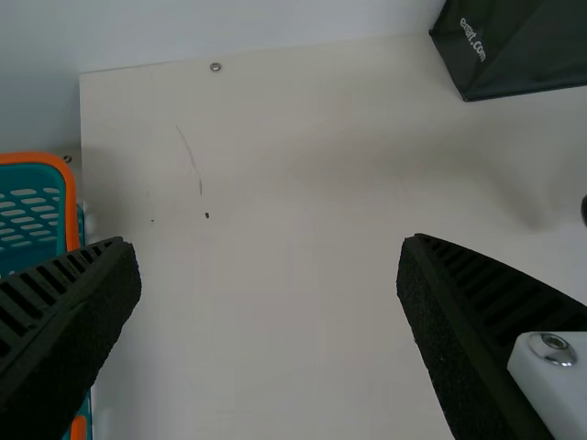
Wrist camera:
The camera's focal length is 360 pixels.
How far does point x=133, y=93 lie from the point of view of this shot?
Roughly 44.2 cm from the viewpoint.
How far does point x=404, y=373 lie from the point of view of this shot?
Roughly 34.6 cm from the viewpoint.
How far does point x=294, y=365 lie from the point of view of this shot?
Roughly 34.2 cm from the viewpoint.
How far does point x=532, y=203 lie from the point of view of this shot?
Roughly 42.3 cm from the viewpoint.
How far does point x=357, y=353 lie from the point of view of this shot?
Roughly 35.0 cm from the viewpoint.
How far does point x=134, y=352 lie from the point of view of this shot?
Roughly 33.6 cm from the viewpoint.
